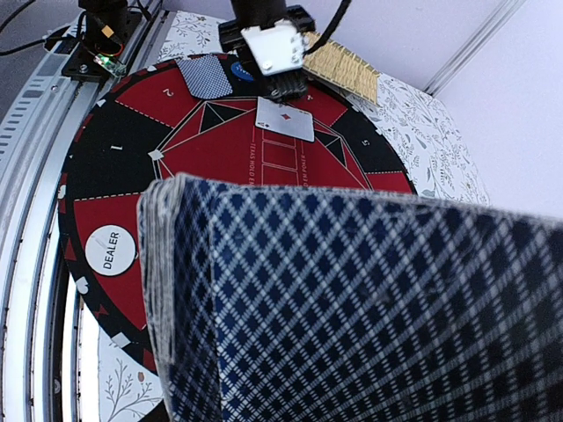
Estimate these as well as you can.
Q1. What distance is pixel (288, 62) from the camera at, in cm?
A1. Estimated at 24.1 cm.

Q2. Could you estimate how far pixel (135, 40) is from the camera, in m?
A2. The depth is 0.375 m.

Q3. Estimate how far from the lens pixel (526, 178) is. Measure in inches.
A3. 19.3 in or so.

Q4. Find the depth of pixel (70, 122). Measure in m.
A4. Depth: 0.274 m.

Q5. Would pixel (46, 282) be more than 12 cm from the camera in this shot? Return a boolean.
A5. true

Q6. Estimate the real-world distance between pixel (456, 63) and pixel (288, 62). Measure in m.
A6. Around 0.666 m, point to point.

